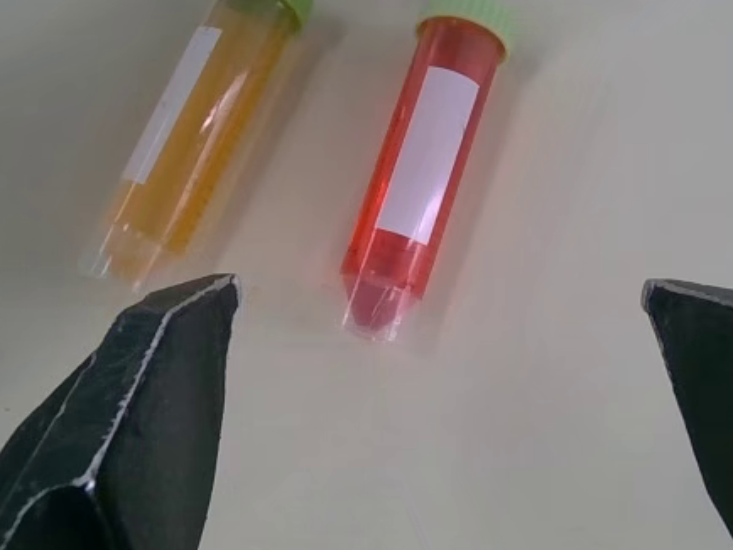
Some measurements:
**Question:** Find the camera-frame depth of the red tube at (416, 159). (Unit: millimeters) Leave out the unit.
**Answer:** 210

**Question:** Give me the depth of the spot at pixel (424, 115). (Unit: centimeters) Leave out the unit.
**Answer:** 21.2

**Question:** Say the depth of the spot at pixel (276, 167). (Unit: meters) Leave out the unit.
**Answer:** 0.238

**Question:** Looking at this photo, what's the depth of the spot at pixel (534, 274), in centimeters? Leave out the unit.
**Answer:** 23.1

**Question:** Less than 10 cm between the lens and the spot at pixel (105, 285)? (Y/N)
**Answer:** N

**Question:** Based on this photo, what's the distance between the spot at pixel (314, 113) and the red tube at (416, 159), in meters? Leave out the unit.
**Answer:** 0.052

